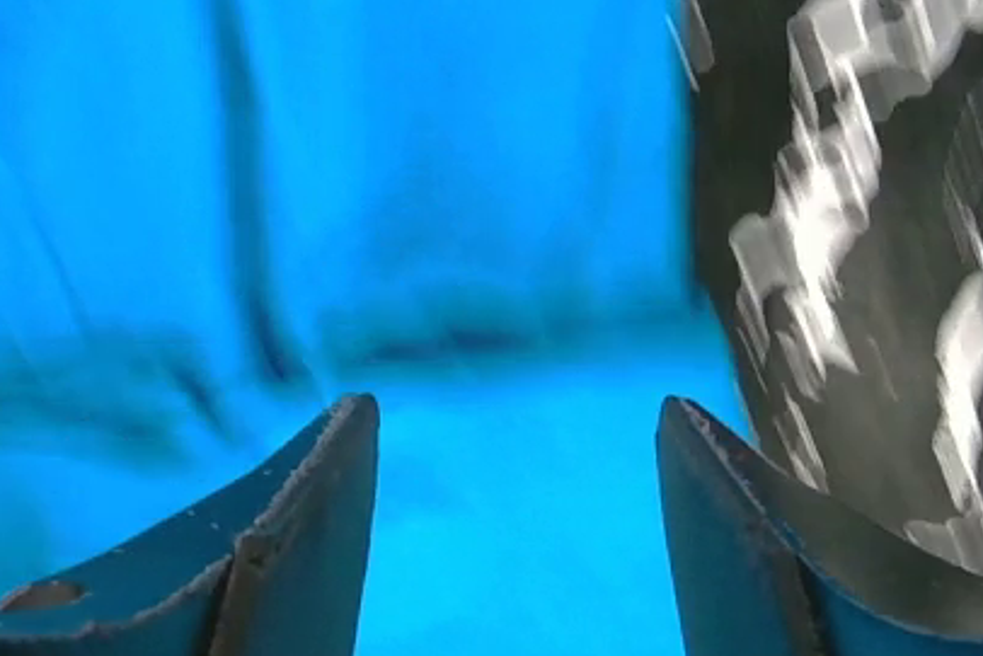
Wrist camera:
the blue cloth @ [238, 54] z distance from camera (centimetres)	23.8
TCP lateral offset to the blue cloth @ [238, 54] (centimetres)	left by 7.0
